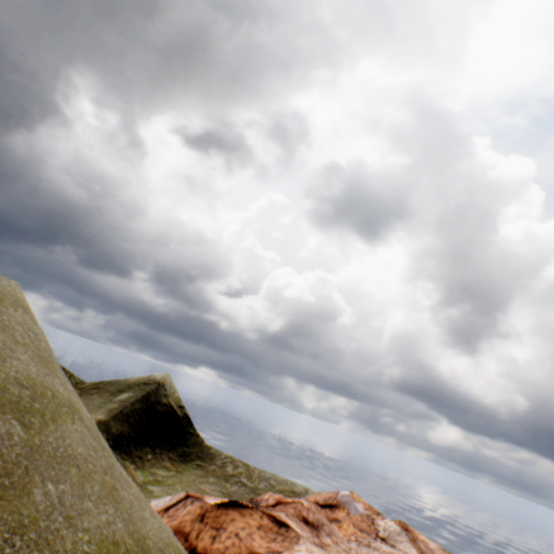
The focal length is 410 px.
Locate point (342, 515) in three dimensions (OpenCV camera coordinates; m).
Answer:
(3.13, 11.38, 21.61)

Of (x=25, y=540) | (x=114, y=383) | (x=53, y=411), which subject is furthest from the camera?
(x=114, y=383)

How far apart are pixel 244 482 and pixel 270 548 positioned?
13.7m

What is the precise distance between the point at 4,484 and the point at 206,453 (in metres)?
23.0

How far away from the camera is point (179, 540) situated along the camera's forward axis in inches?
532

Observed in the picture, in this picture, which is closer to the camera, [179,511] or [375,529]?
[179,511]

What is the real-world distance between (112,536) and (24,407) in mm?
2907

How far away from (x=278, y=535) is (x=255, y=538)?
798 mm

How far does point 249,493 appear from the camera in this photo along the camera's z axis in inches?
987

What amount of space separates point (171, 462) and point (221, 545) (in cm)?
1411

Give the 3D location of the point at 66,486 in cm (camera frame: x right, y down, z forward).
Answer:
(-381, 368, 772)

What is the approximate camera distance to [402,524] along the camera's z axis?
1026 inches

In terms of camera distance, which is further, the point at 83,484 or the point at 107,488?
the point at 107,488

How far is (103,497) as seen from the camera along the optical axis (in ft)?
28.6

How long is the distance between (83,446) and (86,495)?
51.0 inches

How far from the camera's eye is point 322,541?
15.7 m

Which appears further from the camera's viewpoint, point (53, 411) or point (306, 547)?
point (306, 547)

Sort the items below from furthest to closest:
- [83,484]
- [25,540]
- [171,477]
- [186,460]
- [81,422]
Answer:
[186,460]
[171,477]
[81,422]
[83,484]
[25,540]

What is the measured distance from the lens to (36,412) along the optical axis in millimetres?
8229

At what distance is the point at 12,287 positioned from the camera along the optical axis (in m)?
11.5

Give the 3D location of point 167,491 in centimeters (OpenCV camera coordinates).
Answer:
(-605, 1144, 2368)

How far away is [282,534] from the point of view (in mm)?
14040

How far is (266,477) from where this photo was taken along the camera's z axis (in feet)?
88.8
